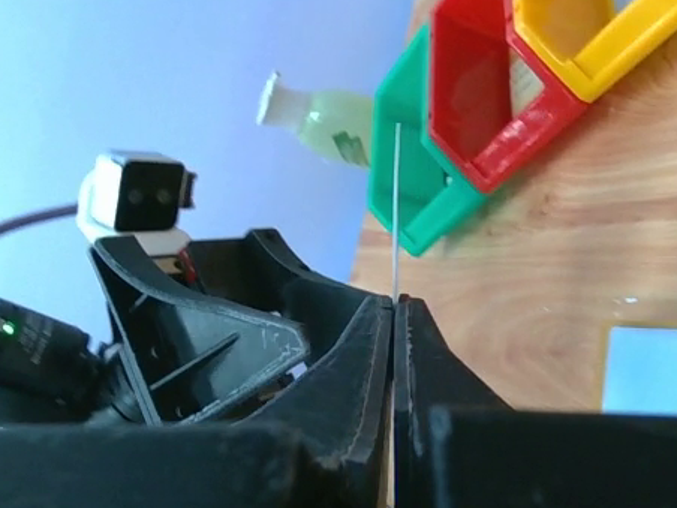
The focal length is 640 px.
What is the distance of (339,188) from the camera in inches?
35.14

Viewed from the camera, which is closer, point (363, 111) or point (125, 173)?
point (125, 173)

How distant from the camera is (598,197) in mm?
408

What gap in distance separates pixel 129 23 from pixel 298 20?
0.218 metres

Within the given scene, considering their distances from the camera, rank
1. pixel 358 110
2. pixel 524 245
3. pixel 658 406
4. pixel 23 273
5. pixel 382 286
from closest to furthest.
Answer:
pixel 658 406 < pixel 524 245 < pixel 358 110 < pixel 382 286 < pixel 23 273

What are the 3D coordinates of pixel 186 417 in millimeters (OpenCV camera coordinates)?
(-67, 73, 294)

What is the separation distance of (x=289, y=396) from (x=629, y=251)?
1.091 ft

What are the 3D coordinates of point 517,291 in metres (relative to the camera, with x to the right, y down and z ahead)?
(0.134, 0.028, 0.473)

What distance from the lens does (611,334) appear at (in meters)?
0.346

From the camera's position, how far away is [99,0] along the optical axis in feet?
2.659

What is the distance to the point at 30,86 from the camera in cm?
79.1

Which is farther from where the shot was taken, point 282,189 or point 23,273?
point 282,189

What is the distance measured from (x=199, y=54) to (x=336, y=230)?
0.290m

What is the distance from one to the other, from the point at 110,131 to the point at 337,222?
0.311m

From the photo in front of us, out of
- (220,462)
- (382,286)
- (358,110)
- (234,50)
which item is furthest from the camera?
(234,50)

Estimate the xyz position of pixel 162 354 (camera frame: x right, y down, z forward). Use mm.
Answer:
(-80, 46, 304)

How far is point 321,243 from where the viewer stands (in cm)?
88.5

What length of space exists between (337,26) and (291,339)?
723mm

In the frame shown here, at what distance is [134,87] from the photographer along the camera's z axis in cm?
82.2

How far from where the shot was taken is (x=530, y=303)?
452 millimetres

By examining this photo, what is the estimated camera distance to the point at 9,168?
78.7 cm

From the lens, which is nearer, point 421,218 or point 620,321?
point 620,321

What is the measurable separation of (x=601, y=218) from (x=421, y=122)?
282 mm
